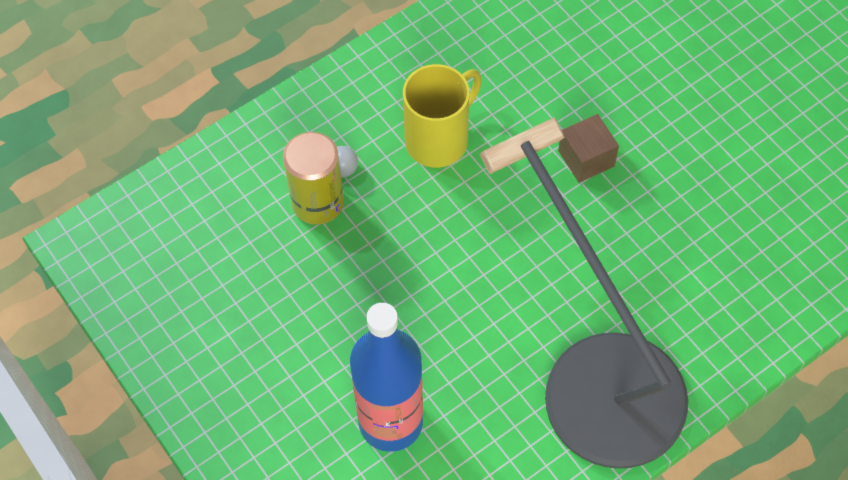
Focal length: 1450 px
What's the camera depth reading for the can at (314, 177)? Give it in feet. Tell me briefly.
Estimated at 5.6 feet.
Next: the block at (588, 148) or the bottle at (387, 382), which is closer to the camera? Tell me briefly.
The bottle is the nearer one.
Tell me the distance between the camera and the point at (286, 8). Give it in feet. Tell me briefly.
The camera is 9.2 feet from the point at (286, 8).
What depth would a depth sensor at the camera report for the mug at (437, 101)? Give it in feet. Tell me briefly.
Roughly 6.1 feet.
Tell me the distance between the camera and the point at (464, 122). Give it in feet. Tell me briefly.
It's roughly 5.9 feet from the lens.
How do the point at (391, 333) and the point at (555, 403) compare, which is closer to the camera? Tell me briefly.
The point at (391, 333) is closer to the camera.
